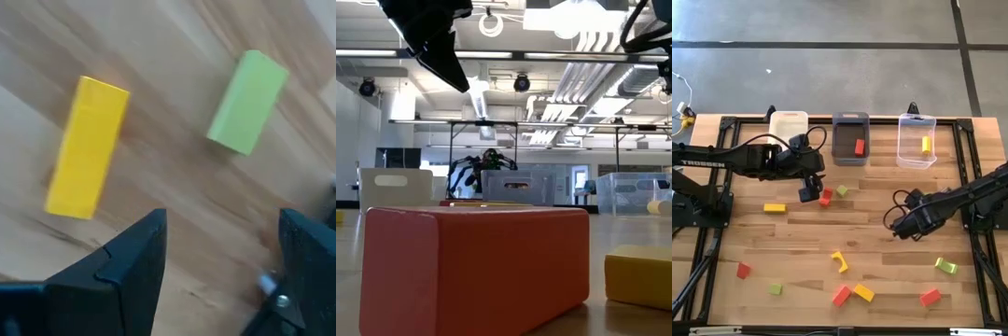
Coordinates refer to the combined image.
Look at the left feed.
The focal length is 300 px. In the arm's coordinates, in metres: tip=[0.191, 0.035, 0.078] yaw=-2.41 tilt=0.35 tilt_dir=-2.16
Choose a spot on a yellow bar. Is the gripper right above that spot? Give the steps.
Yellow bar: pixel (88, 147)
Spot straight below the gripper: (165, 160)
Offset right in the picture ~ -0.046 m
Offset up in the picture ~ 0.015 m
Picture right, in the arm's axes = (cos(yaw), sin(yaw)) = (cos(-2.41), sin(-2.41)) = (-0.744, -0.668)
Picture up, in the arm's axes = (-sin(yaw), cos(yaw)) = (0.668, -0.744)
Move = offset right * picture right + offset up * picture up = -0.046 * (-0.744, -0.668) + 0.015 * (0.668, -0.744) = (0.044, 0.020) m
Goal = tip + move = (0.191, 0.035) + (0.044, 0.020) = (0.235, 0.055) m
Distance to move = sqrt(0.044**2 + 0.020**2) = 0.048 m
Lined up (within 0.02 m)? 0.048 >= 0.02, so no
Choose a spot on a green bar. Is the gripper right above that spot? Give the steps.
Green bar: pixel (246, 101)
Spot straight below the gripper: (165, 160)
Offset right in the picture ~ 0.052 m
Offset up in the picture ~ 0.037 m
Picture right, in the arm's axes = (cos(yaw), sin(yaw)) = (cos(-2.41), sin(-2.41)) = (-0.744, -0.668)
Picture up, in the arm's axes = (-sin(yaw), cos(yaw)) = (0.668, -0.744)
Move = offset right * picture right + offset up * picture up = 0.052 * (-0.744, -0.668) + 0.037 * (0.668, -0.744) = (-0.014, -0.062) m
Goal = tip + move = (0.191, 0.035) + (-0.014, -0.062) = (0.177, -0.027) m
Distance to move = sqrt((-0.014)**2 + (-0.062)**2) = 0.064 m
Lined up (within 0.02 m)? 0.064 >= 0.02, so no
